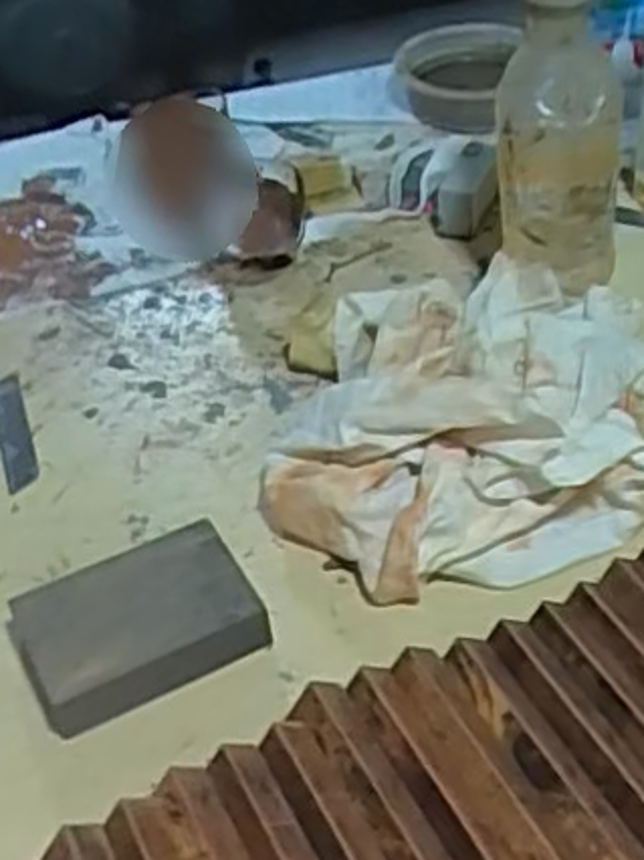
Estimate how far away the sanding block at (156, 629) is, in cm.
54.4
